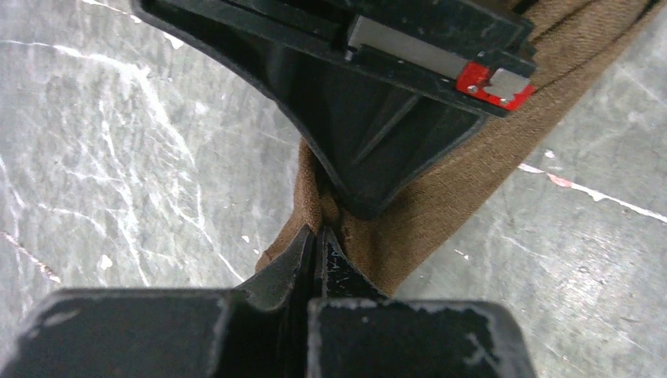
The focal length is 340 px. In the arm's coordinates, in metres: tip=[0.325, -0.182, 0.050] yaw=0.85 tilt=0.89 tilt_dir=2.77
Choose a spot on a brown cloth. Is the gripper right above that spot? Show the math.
Brown cloth: at (587, 29)
Spot straight below the gripper: (349, 219)
Offset right in the picture: about 0.099 m
Offset up in the picture: about 0.079 m
Picture right, in the arm's axes = (cos(yaw), sin(yaw)) = (cos(0.85), sin(0.85)) = (0.660, 0.751)
Picture up, in the arm's axes = (-sin(yaw), cos(yaw)) = (-0.751, 0.660)
Move = offset right * picture right + offset up * picture up = 0.099 * (0.660, 0.751) + 0.079 * (-0.751, 0.660) = (0.006, 0.126) m
Target = tip + move = (0.325, -0.182) + (0.006, 0.126) = (0.331, -0.056) m
Distance to move = sqrt(0.006^2 + 0.126^2) = 0.126 m
Lined up (within 0.02 m)? 0.126 >= 0.02, so no
